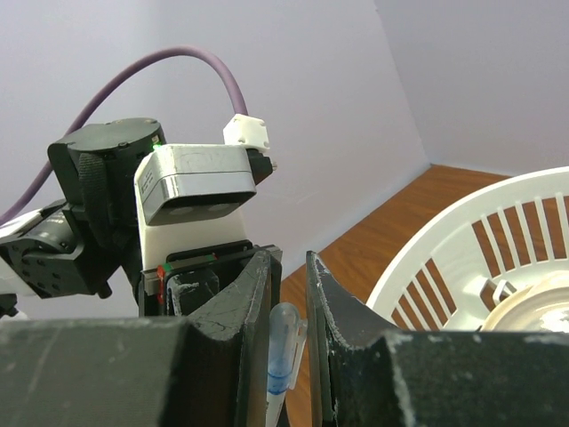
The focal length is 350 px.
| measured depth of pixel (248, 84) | 695 millimetres |
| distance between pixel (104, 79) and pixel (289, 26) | 363 millimetres |
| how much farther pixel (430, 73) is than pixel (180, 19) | 119 millimetres |
